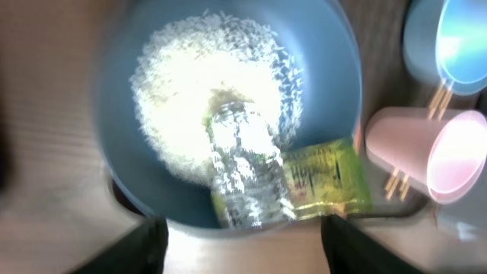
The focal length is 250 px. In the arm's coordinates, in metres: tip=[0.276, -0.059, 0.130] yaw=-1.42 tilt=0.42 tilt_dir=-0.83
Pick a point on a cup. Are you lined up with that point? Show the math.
Cup: pixel (434, 148)
Going straight down, the gripper lands at: (191, 142)
Offset right in the image ~ 0.188 m
Offset up in the image ~ 0.000 m
Image right, in the arm's axes = (cos(yaw), sin(yaw)) = (cos(-1.42), sin(-1.42)) = (0.150, -0.989)
Image up, in the arm's axes = (-sin(yaw), cos(yaw)) = (0.989, 0.150)
Move = offset right * image right + offset up * image up = 0.188 * (0.150, -0.989) + 0.000 * (0.989, 0.150) = (0.028, -0.186) m
Goal = tip + move = (0.276, -0.059) + (0.028, -0.186) = (0.304, -0.245) m
Distance to move = sqrt(0.028**2 + (-0.186)**2) = 0.188 m
Lined up (within 0.02 m)? 0.188 >= 0.02, so no
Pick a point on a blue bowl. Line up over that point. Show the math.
Blue bowl: pixel (308, 21)
Going straight down, the gripper lands at: (191, 142)
Offset right in the image ~ 0.101 m
Offset up in the image ~ 0.104 m
Image right, in the arm's axes = (cos(yaw), sin(yaw)) = (cos(-1.42), sin(-1.42)) = (0.150, -0.989)
Image up, in the arm's axes = (-sin(yaw), cos(yaw)) = (0.989, 0.150)
Move = offset right * image right + offset up * image up = 0.101 * (0.150, -0.989) + 0.104 * (0.989, 0.150) = (0.118, -0.084) m
Goal = tip + move = (0.276, -0.059) + (0.118, -0.084) = (0.394, -0.143) m
Distance to move = sqrt(0.118**2 + (-0.084)**2) = 0.145 m
Already lined up (within 0.02 m)? 0.145 >= 0.02, so no
